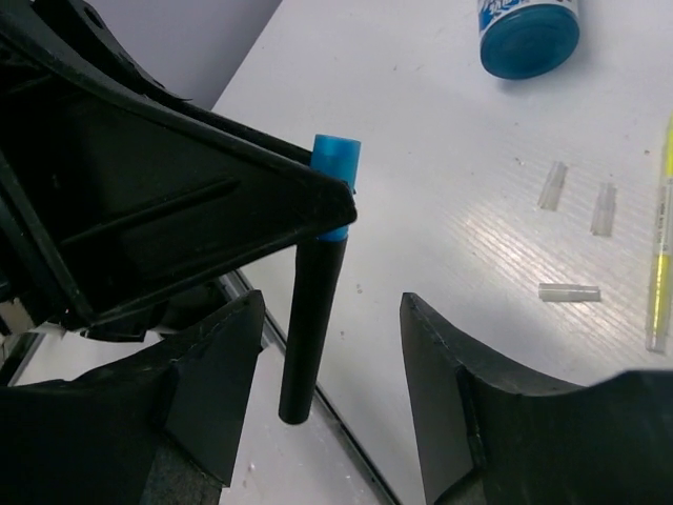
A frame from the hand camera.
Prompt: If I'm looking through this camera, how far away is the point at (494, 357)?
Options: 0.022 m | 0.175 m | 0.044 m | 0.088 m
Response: 0.088 m

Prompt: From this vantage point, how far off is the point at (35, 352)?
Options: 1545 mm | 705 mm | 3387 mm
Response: 705 mm

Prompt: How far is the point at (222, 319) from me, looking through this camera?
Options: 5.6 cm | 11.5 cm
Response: 11.5 cm

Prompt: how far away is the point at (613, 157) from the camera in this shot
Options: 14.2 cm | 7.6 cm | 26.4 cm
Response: 26.4 cm

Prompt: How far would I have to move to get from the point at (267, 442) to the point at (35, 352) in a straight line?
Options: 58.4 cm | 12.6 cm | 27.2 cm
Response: 58.4 cm

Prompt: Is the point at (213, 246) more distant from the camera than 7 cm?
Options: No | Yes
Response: Yes

